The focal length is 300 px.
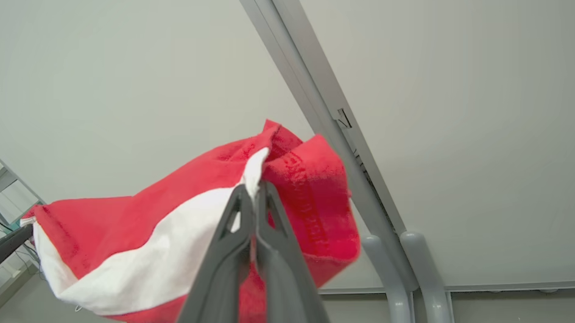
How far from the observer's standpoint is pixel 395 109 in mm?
444

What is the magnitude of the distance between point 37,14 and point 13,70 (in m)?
0.179

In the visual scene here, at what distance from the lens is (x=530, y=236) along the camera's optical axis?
489 millimetres

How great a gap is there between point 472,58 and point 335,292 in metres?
0.552

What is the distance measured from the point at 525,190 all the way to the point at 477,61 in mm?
202

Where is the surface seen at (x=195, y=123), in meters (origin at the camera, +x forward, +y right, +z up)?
(0.568, -0.181, 0.074)

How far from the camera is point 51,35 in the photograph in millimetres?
536

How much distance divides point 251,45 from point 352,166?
25.2 cm

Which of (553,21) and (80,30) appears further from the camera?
(80,30)

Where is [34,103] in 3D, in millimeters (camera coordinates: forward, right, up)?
(642, -608, 142)

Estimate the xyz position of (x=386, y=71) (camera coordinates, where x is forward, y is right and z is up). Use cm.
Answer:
(41.9, 12.9, 12.0)

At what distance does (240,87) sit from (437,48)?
28.2cm

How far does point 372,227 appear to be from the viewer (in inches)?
22.83

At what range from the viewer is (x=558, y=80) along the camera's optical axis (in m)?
0.367

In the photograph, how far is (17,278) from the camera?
188.6 centimetres

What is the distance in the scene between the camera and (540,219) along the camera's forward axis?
0.468 m

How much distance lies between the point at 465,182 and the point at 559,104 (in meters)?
0.145

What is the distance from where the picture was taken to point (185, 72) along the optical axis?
511mm

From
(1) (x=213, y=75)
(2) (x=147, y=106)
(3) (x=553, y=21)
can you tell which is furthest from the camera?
(2) (x=147, y=106)

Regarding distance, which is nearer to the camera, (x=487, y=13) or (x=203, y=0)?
(x=487, y=13)

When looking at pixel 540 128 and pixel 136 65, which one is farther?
pixel 136 65

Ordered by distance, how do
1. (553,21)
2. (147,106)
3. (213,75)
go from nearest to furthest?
(553,21) → (213,75) → (147,106)

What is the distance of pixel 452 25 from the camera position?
1.209ft
